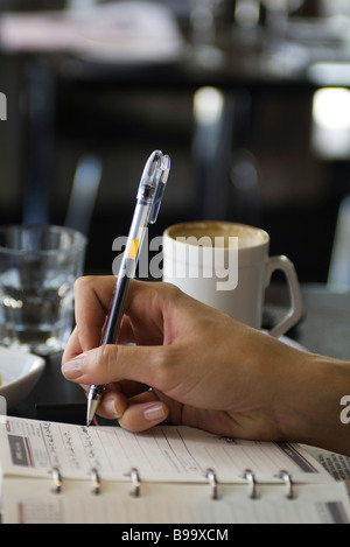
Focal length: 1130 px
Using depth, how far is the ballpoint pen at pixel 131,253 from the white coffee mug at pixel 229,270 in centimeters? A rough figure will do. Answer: About 8 centimetres
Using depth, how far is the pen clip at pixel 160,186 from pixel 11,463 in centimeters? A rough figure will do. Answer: About 19 centimetres
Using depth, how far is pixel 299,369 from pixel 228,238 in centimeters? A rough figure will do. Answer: About 16 centimetres
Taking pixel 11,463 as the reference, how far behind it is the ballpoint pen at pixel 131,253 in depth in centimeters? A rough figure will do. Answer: About 9 centimetres
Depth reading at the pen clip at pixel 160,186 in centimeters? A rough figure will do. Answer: About 65 centimetres
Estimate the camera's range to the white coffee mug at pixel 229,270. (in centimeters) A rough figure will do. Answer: About 70 centimetres
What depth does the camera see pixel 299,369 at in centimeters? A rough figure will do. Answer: About 62 centimetres
